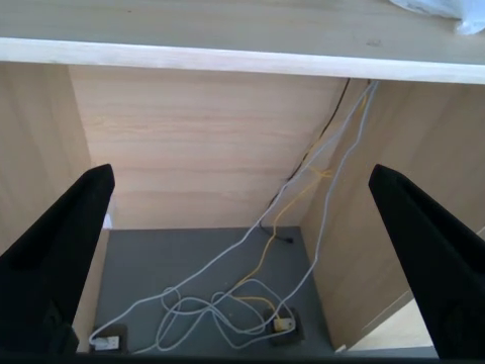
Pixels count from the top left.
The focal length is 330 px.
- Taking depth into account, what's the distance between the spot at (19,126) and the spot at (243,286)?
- 842 mm
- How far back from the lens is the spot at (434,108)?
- 699 mm
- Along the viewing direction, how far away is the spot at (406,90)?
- 770 mm
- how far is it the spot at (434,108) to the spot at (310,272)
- 707 mm
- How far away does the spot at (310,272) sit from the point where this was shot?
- 1215 mm
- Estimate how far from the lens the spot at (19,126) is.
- 528 mm
